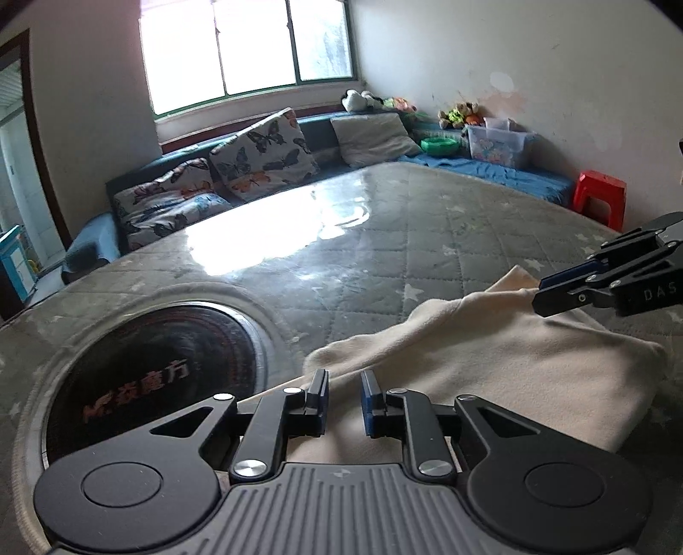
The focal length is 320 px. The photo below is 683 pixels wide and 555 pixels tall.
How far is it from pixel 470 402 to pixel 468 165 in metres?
2.00

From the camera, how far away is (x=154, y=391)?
0.20m

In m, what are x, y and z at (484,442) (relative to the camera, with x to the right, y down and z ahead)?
(0.035, 0.035, 0.066)

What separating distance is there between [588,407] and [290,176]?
1.92 meters

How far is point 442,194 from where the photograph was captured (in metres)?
0.46

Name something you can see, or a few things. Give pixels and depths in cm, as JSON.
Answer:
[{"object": "red stool", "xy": [600, 197], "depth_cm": 113.4}, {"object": "dark round plate", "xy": [162, 363], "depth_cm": 22.9}, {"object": "cream cloth", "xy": [491, 367], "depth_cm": 16.9}]

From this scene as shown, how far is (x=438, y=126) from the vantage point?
81.90 inches

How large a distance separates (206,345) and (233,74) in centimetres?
287.9

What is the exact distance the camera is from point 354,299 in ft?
0.88

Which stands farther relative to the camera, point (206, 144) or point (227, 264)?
point (206, 144)

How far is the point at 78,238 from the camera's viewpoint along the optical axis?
105.9 centimetres

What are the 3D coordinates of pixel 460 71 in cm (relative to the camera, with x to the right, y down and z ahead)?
(88.3, -169.9, 178.1)

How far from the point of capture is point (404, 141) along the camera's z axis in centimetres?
207.2

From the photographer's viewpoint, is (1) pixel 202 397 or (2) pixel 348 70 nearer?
(1) pixel 202 397

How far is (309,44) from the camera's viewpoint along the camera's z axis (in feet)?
7.52

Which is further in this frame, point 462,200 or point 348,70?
point 348,70

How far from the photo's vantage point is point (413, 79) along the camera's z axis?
218.4cm

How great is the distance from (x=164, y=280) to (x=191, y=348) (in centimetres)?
14.9
